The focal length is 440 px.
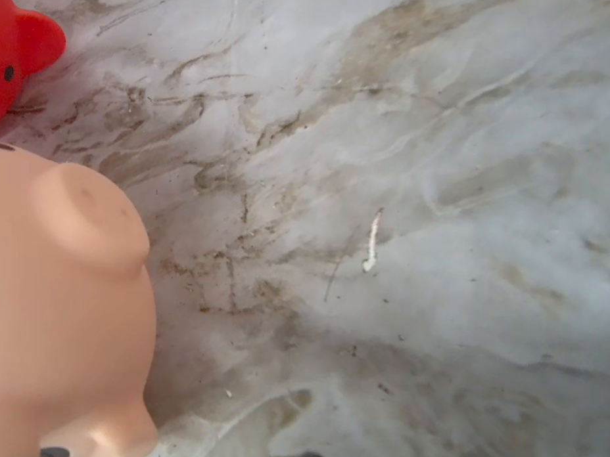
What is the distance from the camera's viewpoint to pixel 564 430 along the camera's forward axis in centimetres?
12.7

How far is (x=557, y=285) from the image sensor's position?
0.449 feet

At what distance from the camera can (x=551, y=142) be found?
0.487 feet

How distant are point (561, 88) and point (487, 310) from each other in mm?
64

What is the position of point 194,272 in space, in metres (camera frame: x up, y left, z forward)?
(-0.015, 0.041, 0.160)

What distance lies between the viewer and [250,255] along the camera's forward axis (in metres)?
0.157

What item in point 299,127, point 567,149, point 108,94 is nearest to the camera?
point 567,149

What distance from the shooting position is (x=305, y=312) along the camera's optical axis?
0.484 feet

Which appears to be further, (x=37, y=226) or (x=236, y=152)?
(x=236, y=152)

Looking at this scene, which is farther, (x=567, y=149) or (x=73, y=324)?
(x=567, y=149)

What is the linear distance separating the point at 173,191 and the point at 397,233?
3.32 inches

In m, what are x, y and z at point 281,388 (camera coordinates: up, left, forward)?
(-0.047, 0.009, 0.142)

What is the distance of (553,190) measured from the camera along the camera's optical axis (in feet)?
0.473

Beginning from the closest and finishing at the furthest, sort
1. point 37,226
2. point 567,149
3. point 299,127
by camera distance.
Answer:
point 37,226
point 567,149
point 299,127

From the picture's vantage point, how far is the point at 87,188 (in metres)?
0.104

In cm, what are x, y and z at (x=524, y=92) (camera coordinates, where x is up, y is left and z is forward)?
(3.8, -6.1, 15.4)

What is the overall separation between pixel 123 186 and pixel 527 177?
14.1cm

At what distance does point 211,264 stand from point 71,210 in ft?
0.233

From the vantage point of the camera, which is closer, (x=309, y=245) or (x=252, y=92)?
(x=309, y=245)

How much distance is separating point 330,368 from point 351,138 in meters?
0.072

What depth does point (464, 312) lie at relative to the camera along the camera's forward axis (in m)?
0.139

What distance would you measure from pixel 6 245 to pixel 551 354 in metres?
0.134

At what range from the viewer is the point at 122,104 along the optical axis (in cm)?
19.5
